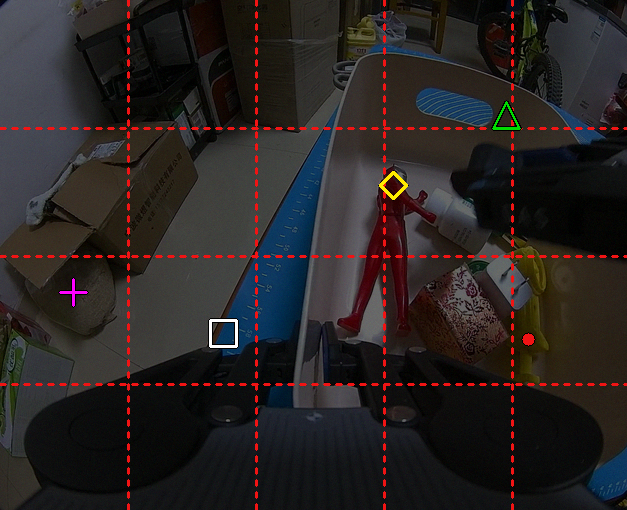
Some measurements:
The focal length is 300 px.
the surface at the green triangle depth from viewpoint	22.5 centimeters
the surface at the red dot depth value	17.0 centimeters
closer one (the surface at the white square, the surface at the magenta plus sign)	the surface at the white square
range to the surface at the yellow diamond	22.2 centimeters
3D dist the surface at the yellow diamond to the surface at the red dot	16.1 centimeters
